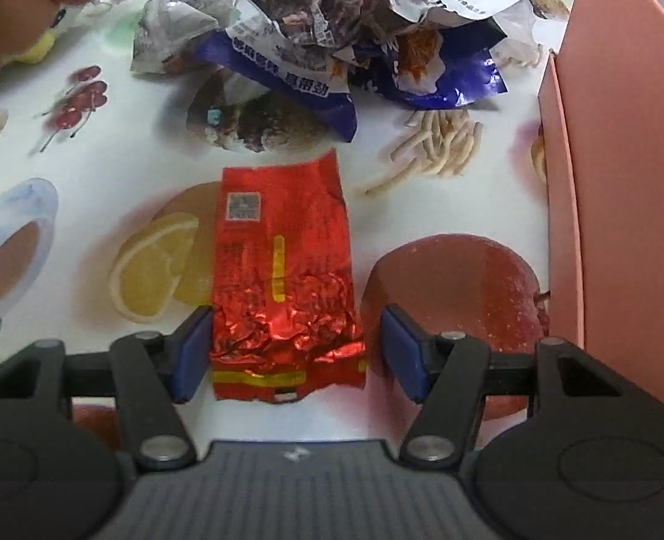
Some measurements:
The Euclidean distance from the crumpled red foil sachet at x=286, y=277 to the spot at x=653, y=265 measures 12.0 centimetres.
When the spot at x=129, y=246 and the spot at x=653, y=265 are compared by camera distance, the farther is the spot at x=129, y=246.
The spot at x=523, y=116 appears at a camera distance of 24.8 centimetres.
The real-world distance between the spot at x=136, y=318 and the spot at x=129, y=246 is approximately 3.6 centimetres.
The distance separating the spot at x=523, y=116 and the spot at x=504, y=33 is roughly 5.6 centimetres.
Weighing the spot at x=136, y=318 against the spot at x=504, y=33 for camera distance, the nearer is the spot at x=136, y=318.
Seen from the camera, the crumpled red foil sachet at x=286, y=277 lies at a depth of 16.1 centimetres.
